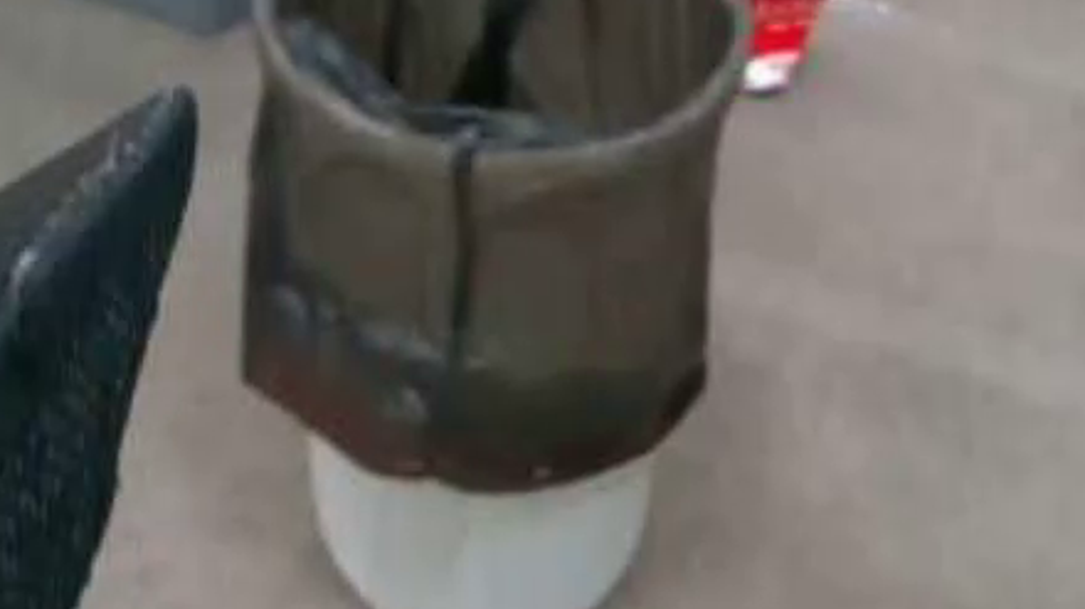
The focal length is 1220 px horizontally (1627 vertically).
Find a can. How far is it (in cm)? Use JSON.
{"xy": [482, 225], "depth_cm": 49.2}
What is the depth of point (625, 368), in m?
0.551
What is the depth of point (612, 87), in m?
0.693
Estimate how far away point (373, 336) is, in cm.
52.7
